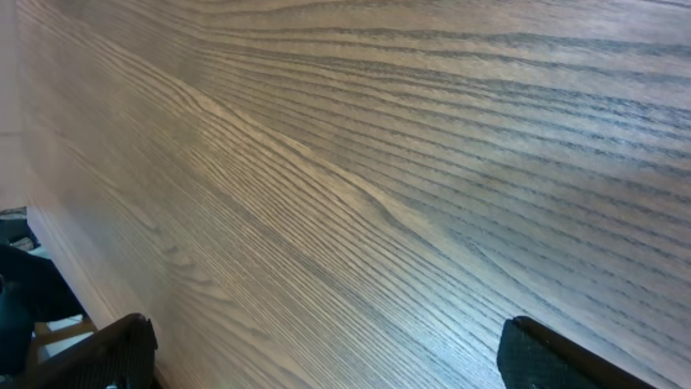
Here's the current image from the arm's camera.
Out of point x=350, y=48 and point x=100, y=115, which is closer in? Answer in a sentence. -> In this photo, of point x=350, y=48 and point x=100, y=115, the one closer to the camera is point x=350, y=48.
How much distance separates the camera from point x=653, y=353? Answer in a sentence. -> The camera sees point x=653, y=353 at a depth of 0.172 meters.
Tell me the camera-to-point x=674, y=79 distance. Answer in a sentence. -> From the viewpoint of this photo, point x=674, y=79 is 0.153 meters away.
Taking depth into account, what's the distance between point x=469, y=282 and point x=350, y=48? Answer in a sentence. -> The distance of point x=469, y=282 from point x=350, y=48 is about 0.148 meters.
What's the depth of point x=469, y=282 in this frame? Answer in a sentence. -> Point x=469, y=282 has a depth from the camera of 0.216 meters.
